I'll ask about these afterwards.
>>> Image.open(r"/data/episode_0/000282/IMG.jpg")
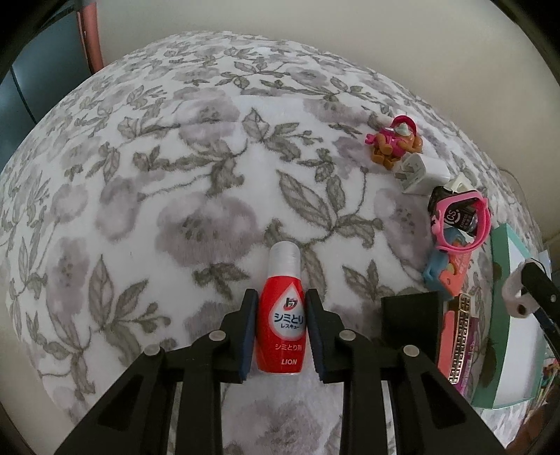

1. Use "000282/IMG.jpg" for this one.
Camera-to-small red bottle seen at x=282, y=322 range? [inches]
3.8 inches
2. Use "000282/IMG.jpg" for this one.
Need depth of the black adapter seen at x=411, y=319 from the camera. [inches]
4.2 inches
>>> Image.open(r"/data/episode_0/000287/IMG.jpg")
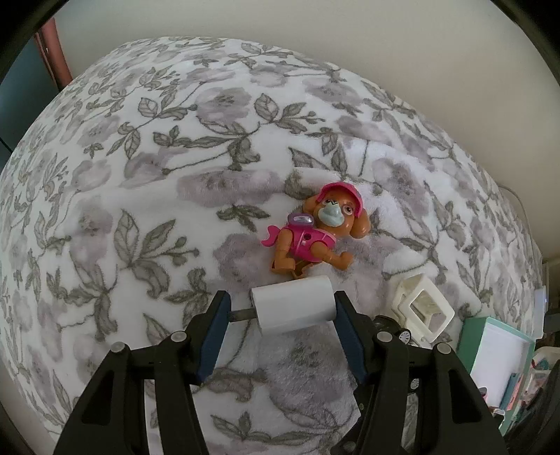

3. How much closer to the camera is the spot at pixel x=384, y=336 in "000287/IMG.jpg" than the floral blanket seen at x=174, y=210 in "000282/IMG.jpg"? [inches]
2.8 inches
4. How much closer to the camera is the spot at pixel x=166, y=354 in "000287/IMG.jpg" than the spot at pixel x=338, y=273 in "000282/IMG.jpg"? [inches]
3.2 inches
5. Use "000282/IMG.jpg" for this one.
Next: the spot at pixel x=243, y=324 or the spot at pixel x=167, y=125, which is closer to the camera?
The spot at pixel x=243, y=324
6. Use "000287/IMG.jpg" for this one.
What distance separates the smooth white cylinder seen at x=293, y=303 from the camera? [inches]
4.2 inches
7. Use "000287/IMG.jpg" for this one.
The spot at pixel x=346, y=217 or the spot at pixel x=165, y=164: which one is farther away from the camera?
The spot at pixel x=165, y=164
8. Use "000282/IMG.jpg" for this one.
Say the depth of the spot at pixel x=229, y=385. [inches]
4.1 inches
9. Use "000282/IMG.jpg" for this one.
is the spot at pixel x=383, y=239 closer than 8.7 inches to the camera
Yes
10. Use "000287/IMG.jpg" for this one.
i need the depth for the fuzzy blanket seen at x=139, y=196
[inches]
5.6 inches
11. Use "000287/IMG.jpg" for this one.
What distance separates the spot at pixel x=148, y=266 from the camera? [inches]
5.5 inches
